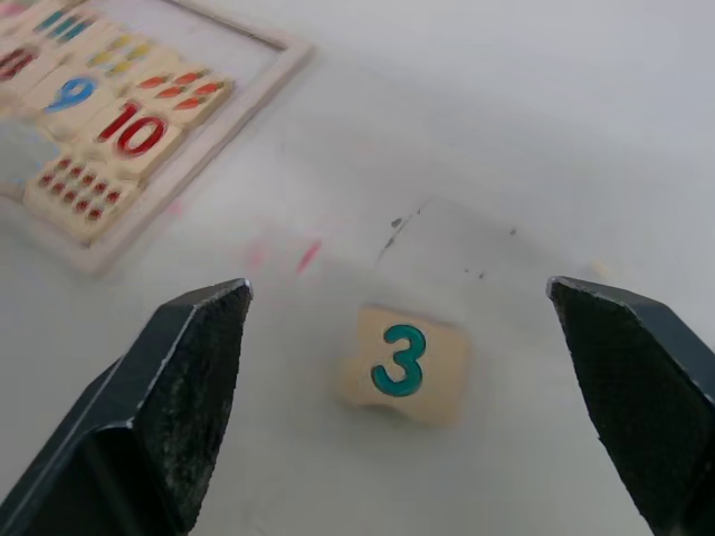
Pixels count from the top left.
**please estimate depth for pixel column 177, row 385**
6.4 centimetres.

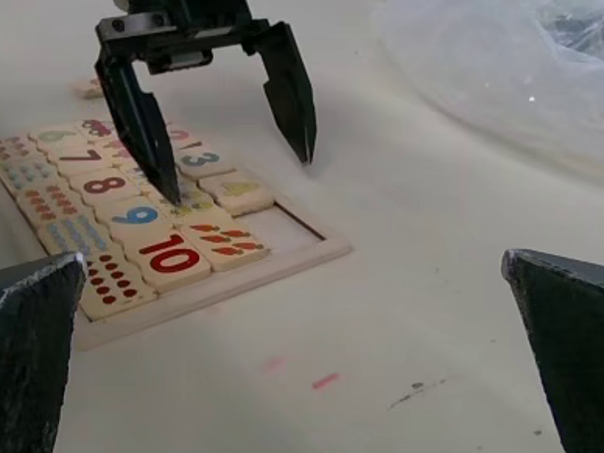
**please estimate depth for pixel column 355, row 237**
29.0 centimetres.

